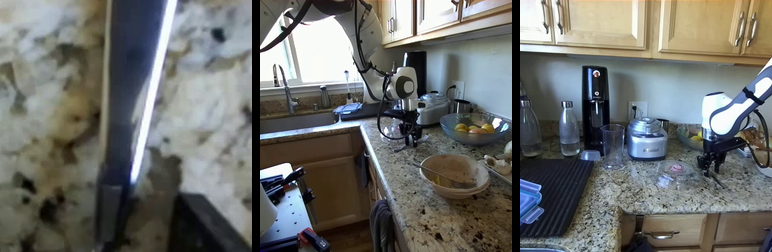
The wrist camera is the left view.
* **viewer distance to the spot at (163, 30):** 16 cm
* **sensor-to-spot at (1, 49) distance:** 16 cm
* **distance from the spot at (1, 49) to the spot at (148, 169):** 5 cm
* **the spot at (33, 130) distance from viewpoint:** 17 cm
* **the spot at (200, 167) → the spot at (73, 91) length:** 4 cm
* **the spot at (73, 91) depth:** 16 cm
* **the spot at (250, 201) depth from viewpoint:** 18 cm
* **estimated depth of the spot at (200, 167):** 17 cm
